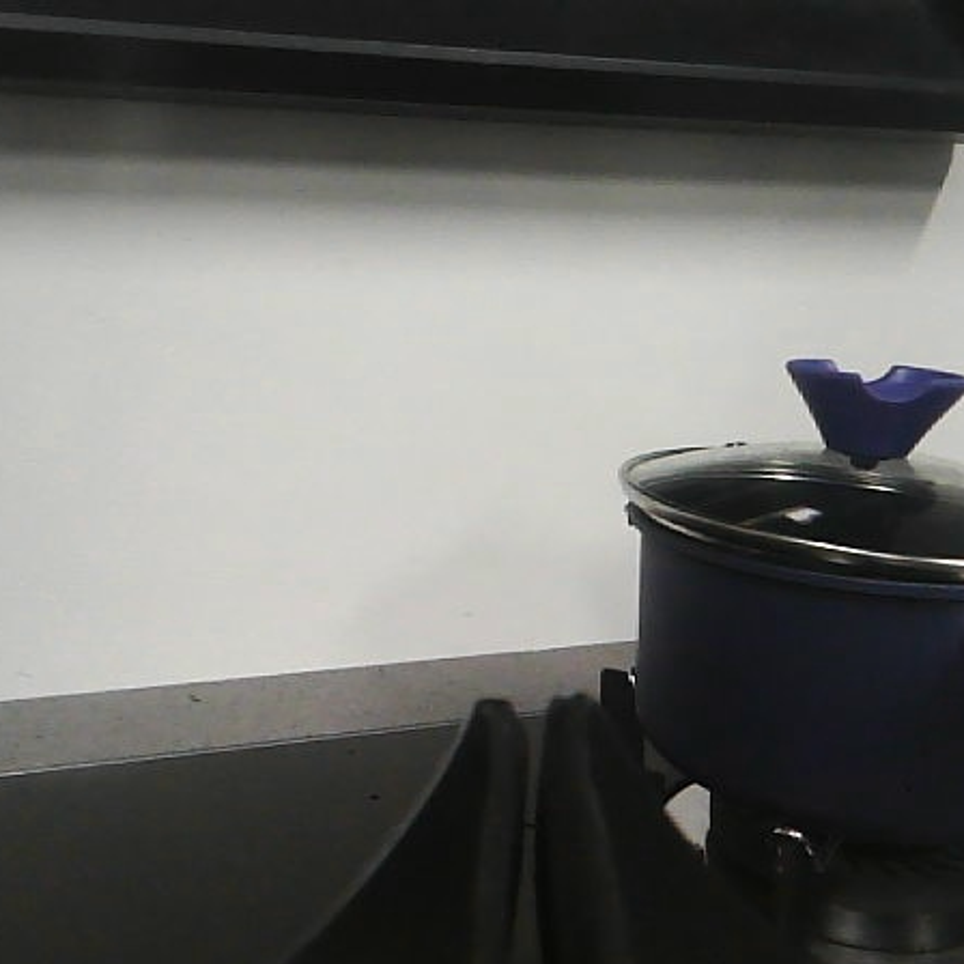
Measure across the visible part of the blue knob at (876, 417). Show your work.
Actual size ≈ 2.9 cm
Opposite edges: (873, 464), (879, 378)
Size in the image = √((879 - 873)² + (464 - 378)²) = 86 px
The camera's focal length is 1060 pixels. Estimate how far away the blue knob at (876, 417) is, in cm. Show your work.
Distance = focal length · actual size / size in the image = 1060 · 2.9 / 86 = 35.7 cm
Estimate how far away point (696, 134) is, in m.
0.609
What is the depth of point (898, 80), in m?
0.567
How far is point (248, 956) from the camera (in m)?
0.363
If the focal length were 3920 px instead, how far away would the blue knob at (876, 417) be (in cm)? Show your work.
Distance = focal length · actual size / size in the image = 3920 · 2.9 / 86 = 132.2 cm
